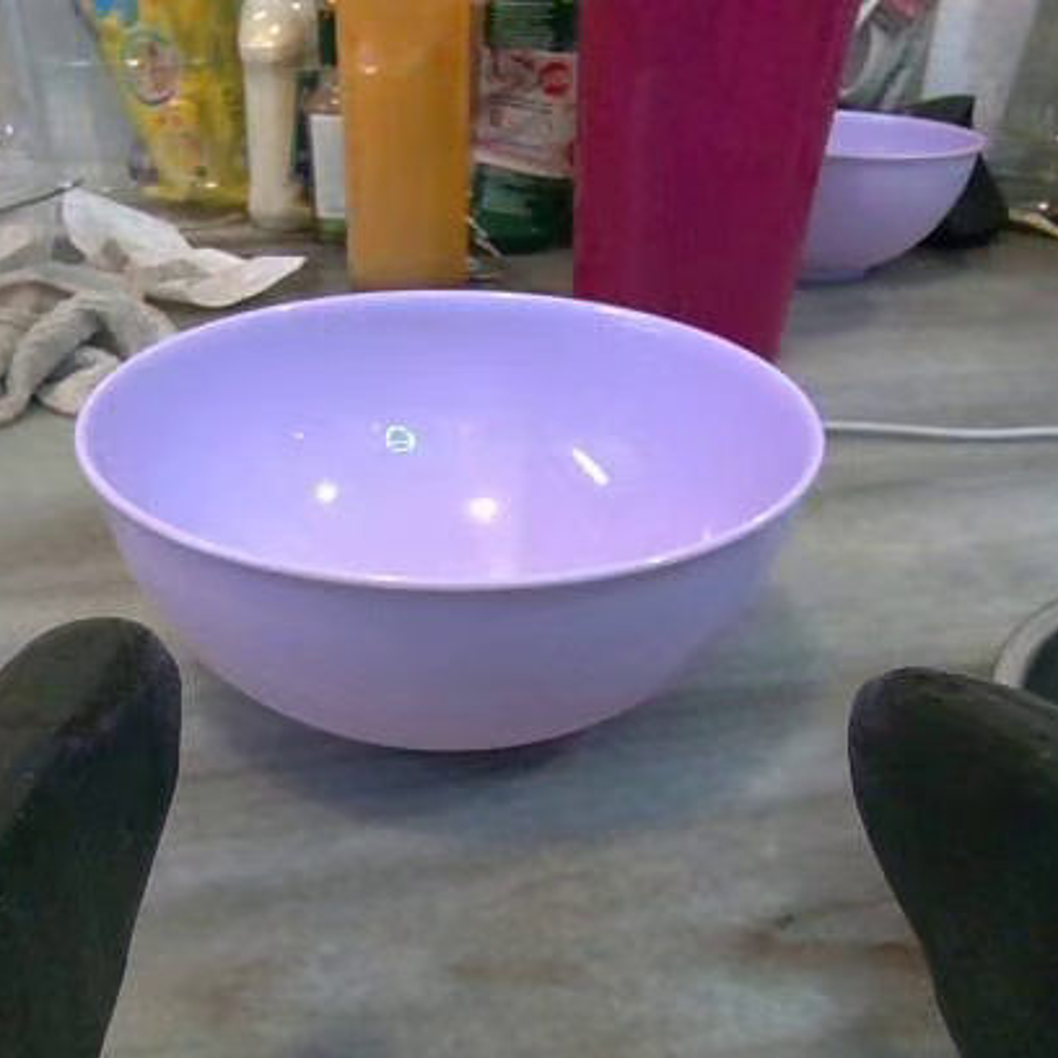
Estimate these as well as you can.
How wide is the lilac bowl where the fingers would close on it?
Answer: 10.5 centimeters
